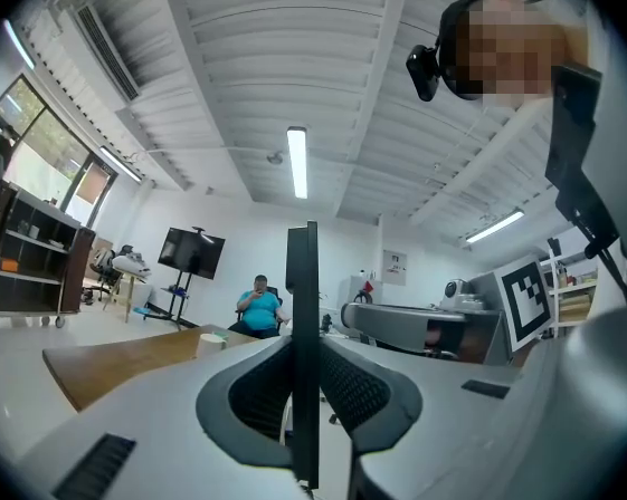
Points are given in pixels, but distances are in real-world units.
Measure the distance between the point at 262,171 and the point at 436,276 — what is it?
149.13 inches

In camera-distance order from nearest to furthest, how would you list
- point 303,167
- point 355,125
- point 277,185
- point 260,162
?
point 355,125
point 303,167
point 260,162
point 277,185

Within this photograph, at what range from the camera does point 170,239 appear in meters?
2.567

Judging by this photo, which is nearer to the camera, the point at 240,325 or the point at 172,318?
the point at 240,325

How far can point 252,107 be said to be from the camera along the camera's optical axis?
1.545 m

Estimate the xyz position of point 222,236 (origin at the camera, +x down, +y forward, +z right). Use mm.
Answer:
(-270, 3047, -1771)

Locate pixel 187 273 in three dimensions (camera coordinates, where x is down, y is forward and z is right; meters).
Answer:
(0.466, 2.728, -2.387)

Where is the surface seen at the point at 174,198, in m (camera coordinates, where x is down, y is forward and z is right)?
(-1.238, 3.244, -3.316)

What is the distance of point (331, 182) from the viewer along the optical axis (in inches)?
102.09

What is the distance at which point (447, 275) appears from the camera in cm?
292.5

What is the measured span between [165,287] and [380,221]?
445.6 centimetres

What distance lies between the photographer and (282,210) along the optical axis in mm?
3289

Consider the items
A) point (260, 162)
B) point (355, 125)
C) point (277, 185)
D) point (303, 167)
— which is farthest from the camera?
point (277, 185)

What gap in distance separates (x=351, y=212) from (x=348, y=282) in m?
1.591

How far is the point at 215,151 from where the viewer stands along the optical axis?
227.3cm

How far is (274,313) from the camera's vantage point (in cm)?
235.4

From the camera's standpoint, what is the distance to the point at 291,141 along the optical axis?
1517mm

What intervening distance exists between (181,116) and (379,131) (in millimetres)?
2675

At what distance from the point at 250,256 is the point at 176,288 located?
4.856 ft

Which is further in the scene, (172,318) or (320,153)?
(172,318)

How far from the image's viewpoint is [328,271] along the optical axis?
293.6cm

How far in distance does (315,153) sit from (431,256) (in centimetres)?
287.4

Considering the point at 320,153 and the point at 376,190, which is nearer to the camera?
the point at 320,153
